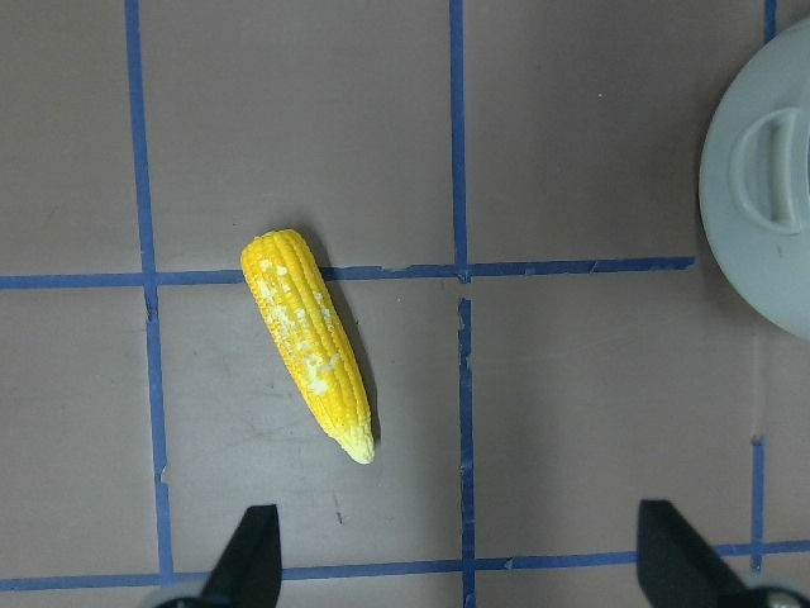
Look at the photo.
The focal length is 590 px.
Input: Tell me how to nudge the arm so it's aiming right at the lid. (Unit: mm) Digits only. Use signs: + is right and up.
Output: [200, 104]
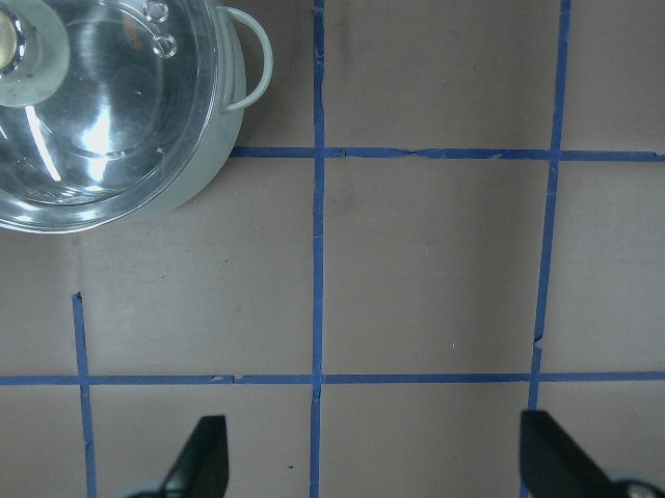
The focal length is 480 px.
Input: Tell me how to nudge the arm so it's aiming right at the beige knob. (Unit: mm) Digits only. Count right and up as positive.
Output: [-196, 166]
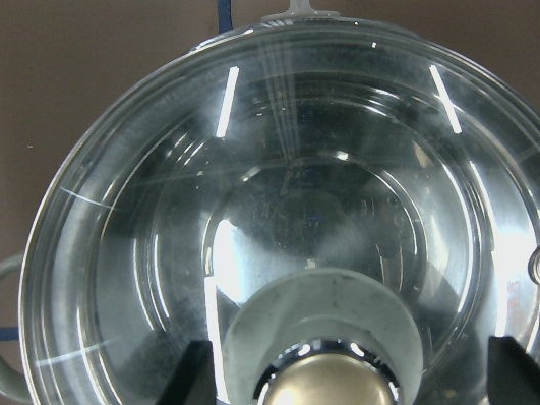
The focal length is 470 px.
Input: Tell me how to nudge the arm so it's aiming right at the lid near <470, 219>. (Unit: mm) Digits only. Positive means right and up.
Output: [65, 30]
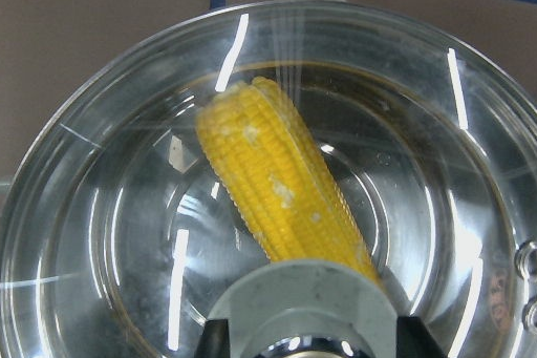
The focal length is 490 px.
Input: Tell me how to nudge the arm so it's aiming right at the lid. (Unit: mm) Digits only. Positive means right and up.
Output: [-89, 10]
